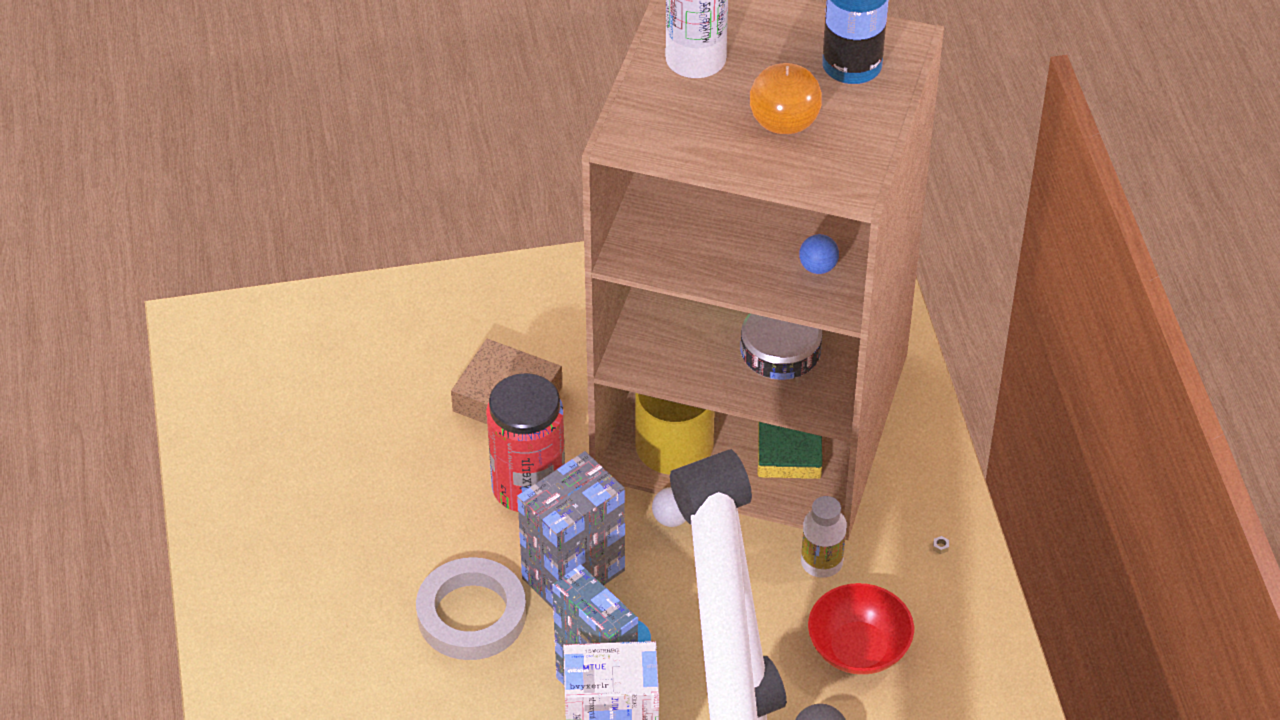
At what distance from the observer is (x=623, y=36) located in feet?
15.302

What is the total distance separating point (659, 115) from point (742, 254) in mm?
188

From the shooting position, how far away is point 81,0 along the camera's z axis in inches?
185.94

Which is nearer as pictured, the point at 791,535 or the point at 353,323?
the point at 791,535

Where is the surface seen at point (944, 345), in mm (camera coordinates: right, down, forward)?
(464, -22, 4220)

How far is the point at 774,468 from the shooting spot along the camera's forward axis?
3013 mm

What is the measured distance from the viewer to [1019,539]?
3657 millimetres

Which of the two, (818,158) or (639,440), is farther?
(639,440)

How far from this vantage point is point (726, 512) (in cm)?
253.4

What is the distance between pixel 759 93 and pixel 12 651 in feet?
5.596

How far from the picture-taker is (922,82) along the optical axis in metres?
2.716

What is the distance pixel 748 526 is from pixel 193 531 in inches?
23.61

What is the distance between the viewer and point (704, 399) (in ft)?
9.467

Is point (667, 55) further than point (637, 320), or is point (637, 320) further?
point (637, 320)

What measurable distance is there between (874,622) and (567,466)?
0.364 meters

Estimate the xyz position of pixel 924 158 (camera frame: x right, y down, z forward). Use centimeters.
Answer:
(29.4, -20.9, 286.6)

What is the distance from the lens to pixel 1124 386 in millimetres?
3085
